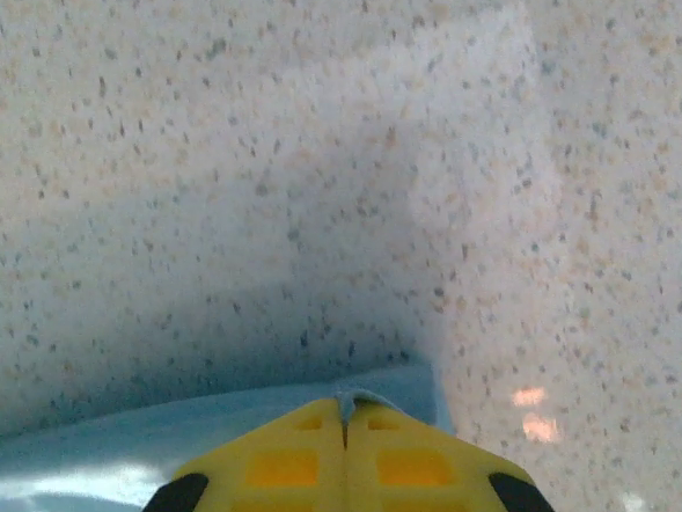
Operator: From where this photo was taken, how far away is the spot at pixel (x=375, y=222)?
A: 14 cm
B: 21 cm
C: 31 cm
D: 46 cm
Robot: A
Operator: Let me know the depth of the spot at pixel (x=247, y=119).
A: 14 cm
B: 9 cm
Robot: A
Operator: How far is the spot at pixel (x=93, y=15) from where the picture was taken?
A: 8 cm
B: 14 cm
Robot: B
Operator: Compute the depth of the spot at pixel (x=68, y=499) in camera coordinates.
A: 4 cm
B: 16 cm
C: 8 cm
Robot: B
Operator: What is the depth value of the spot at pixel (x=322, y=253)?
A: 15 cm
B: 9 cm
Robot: A
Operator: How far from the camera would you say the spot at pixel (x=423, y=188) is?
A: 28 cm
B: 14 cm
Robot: B
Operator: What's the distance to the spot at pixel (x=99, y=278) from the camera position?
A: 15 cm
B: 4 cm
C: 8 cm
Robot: A
